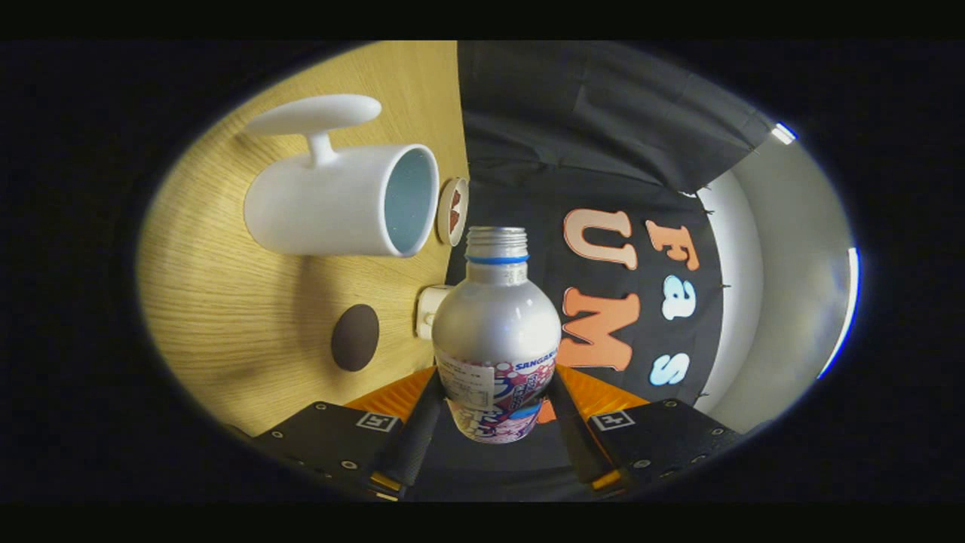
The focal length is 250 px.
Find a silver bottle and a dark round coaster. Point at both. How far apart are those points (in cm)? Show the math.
Silver bottle: at (497, 319), depth: about 10.0 cm
Dark round coaster: at (356, 326), depth: about 25.7 cm
Gap in the image plane: about 16.6 cm
Depth gap = 25.7 - 10.0 = 15.7 cm
Straight-line distance = sqrt(gap in the image plane^2 + depth gap^2) = sqrt(16.6^2 + 15.7^2) = 22.8 cm
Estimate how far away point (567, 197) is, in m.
0.856
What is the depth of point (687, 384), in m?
0.732
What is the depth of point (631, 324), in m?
0.785
